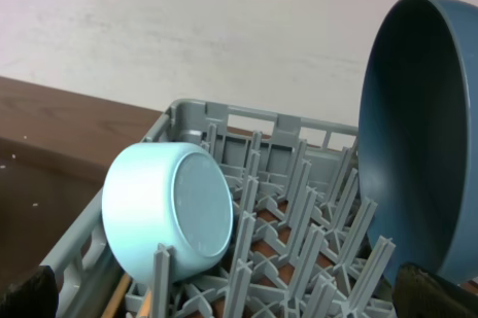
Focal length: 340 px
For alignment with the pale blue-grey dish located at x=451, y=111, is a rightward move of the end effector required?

Yes

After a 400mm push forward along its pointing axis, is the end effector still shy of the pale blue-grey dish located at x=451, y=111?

No

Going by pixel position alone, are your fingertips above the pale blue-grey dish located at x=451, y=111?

No

